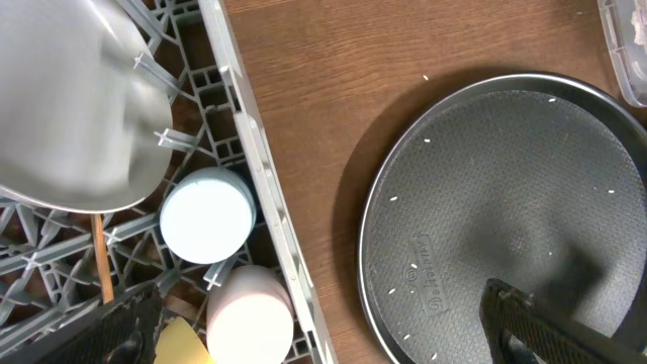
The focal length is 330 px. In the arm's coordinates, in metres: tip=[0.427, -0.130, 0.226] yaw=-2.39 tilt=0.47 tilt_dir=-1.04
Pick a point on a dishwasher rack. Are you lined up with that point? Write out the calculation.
Dishwasher rack: at (51, 287)
Spot straight below the gripper: (297, 215)
Offset right in the picture ≈ -0.217 m
Offset up in the picture ≈ -0.061 m
Picture right, in the arm's axes = (cos(yaw), sin(yaw)) = (cos(-2.39), sin(-2.39)) = (-0.731, -0.683)
Picture up, in the arm's axes = (-sin(yaw), cos(yaw)) = (0.683, -0.731)
Move = offset right · picture right + offset up · picture up = -0.217 · (-0.731, -0.683) + (-0.061) · (0.683, -0.731) = (0.117, 0.193) m
Goal = tip + move = (0.427, -0.130) + (0.117, 0.193) = (0.544, 0.063) m
Length of the move = √(0.117² + 0.193²) = 0.226 m
Lined up (within 0.02 m)? 0.226 ≥ 0.02, so no
